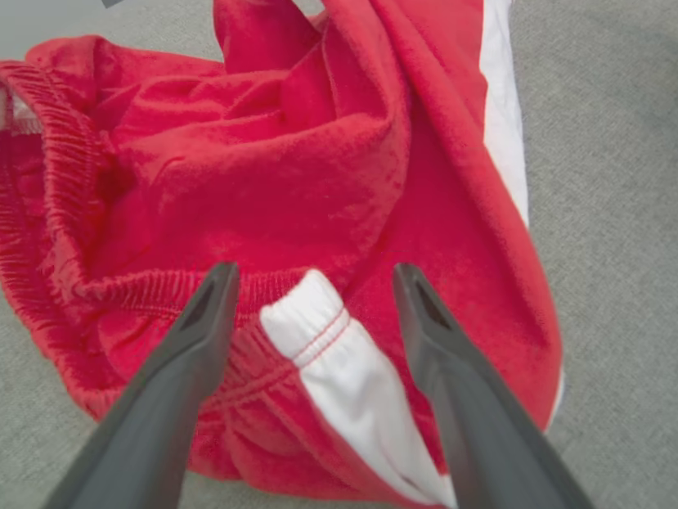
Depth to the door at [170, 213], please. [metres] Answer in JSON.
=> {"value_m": null}
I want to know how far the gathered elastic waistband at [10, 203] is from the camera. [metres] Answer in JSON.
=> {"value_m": 0.153}
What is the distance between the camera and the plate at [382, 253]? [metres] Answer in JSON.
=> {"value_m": null}
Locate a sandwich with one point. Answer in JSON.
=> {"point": null}
